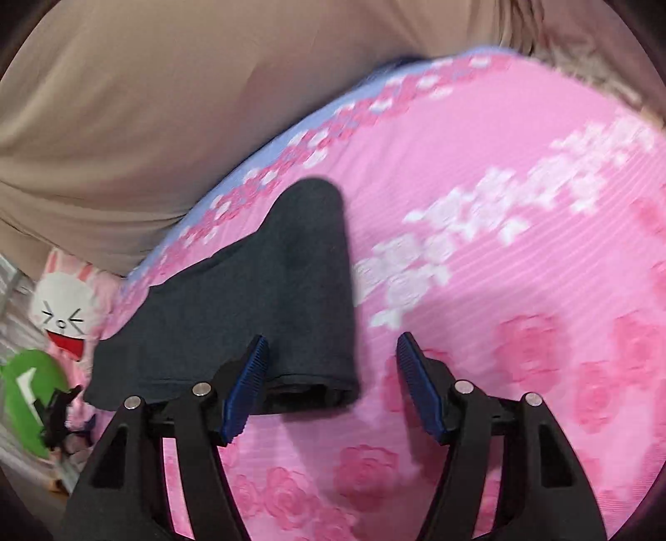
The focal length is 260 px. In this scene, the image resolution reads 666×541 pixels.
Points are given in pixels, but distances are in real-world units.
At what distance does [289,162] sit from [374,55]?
27.4 centimetres

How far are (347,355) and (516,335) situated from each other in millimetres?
83

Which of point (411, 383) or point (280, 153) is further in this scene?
point (280, 153)

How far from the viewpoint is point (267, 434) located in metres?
0.133

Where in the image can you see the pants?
[267, 291]

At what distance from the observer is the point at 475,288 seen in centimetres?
11.7

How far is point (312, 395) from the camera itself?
0.407ft

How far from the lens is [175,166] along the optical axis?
399 millimetres

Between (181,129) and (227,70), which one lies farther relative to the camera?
(181,129)

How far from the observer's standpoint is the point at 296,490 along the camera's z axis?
10.2cm

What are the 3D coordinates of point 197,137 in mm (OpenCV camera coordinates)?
(-235, -237, 363)

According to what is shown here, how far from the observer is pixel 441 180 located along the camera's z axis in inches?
6.63

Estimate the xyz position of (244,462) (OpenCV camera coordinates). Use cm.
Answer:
(-5.7, 12.5, 12.7)

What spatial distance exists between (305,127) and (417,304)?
375mm

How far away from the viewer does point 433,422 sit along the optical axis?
6.6 cm

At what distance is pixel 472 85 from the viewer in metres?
0.221

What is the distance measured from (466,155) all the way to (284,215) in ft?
0.503
